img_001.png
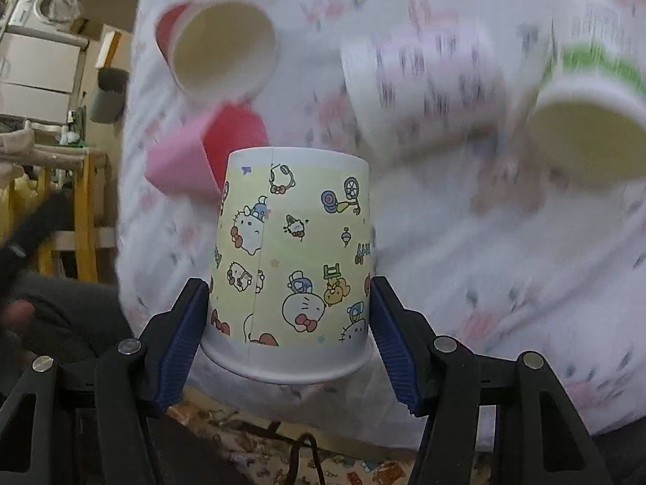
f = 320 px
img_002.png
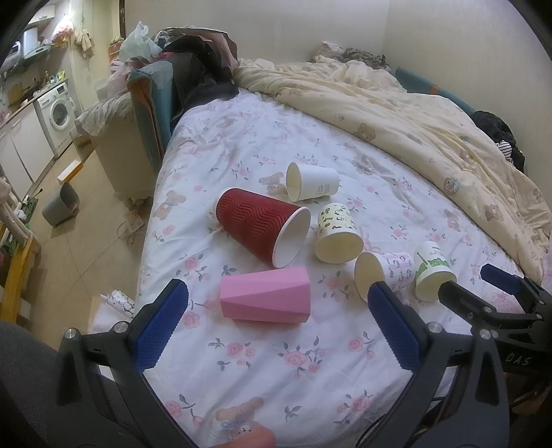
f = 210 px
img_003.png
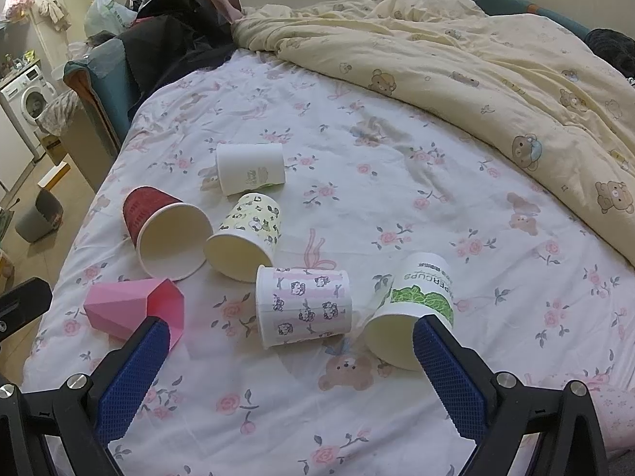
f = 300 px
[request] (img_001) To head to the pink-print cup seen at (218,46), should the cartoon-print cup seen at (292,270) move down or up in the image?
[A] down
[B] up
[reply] B
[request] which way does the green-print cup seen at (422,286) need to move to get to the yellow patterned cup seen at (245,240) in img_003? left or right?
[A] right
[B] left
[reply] B
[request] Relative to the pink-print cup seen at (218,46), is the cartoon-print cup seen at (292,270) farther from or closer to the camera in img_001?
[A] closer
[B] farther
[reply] A
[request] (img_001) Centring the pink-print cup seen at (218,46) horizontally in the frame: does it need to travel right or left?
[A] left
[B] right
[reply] B
